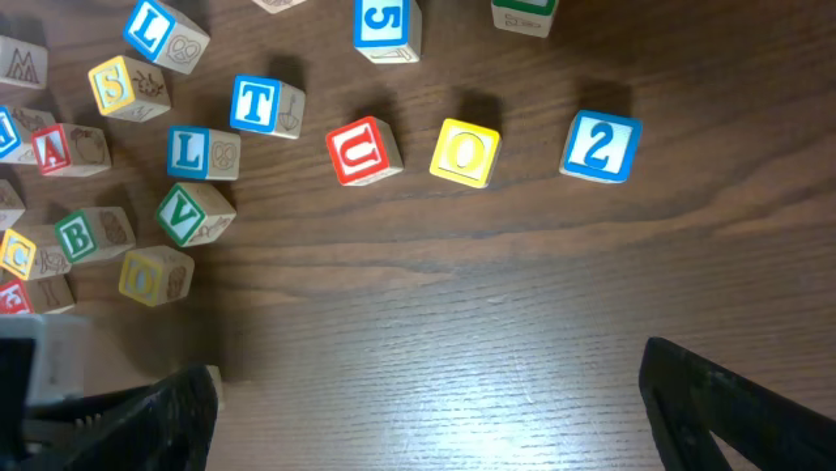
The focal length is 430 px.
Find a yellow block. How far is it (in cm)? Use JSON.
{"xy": [109, 76], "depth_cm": 26.6}
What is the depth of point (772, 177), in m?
0.212
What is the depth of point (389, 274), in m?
0.265
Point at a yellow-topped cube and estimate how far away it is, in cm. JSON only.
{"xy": [468, 141], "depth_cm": 21.6}
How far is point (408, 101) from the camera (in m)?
0.252
